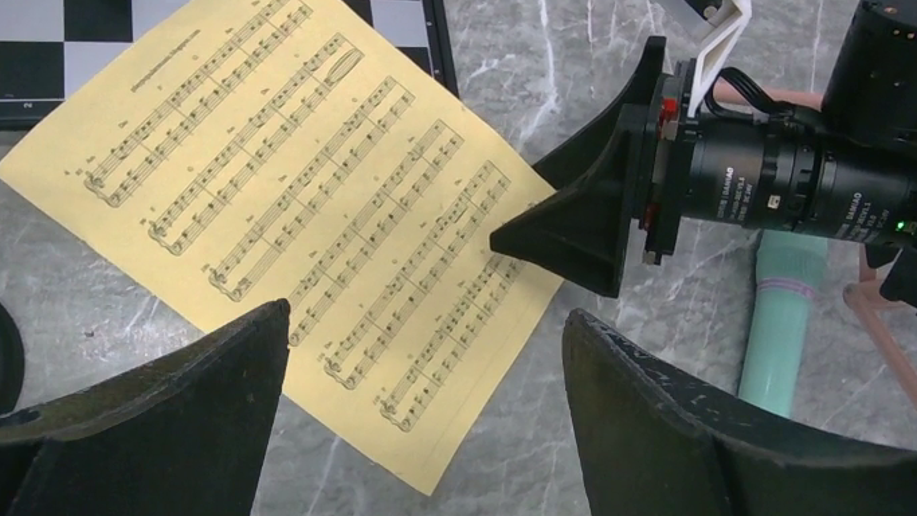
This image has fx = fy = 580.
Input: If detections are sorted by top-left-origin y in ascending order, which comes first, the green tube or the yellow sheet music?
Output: the yellow sheet music
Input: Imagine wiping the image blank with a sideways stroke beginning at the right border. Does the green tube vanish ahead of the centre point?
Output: yes
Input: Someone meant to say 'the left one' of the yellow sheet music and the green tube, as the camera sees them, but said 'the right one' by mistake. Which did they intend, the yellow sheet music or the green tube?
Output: the yellow sheet music
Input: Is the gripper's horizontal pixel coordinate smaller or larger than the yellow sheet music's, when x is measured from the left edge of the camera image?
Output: larger
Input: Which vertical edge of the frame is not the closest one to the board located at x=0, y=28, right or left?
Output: right
